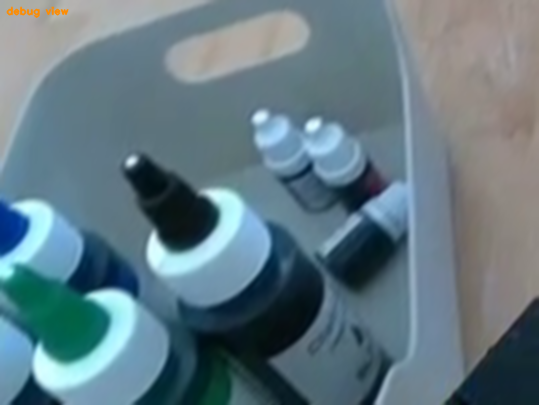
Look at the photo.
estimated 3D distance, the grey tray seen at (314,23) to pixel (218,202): 4.8 inches
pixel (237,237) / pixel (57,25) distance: 15.2 inches
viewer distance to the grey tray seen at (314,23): 13.0 inches
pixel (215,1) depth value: 13.2 inches
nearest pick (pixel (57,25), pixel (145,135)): pixel (145,135)
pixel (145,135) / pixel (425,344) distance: 7.1 inches
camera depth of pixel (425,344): 9.2 inches
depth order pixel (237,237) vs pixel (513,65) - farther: pixel (513,65)
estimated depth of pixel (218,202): 9.1 inches
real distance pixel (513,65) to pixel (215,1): 4.9 inches
